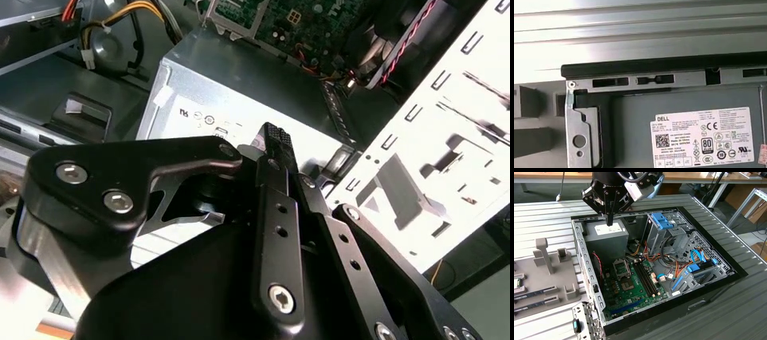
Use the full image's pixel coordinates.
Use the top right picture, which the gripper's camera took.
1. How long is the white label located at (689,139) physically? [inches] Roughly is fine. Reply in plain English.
The longest side of the white label located at (689,139) is approximately 3 inches.
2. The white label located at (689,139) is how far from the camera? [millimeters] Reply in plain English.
The white label located at (689,139) is at a depth of 215 millimeters.
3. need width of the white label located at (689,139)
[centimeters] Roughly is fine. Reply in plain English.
From the image, the width of the white label located at (689,139) is estimated at 4 centimeters.
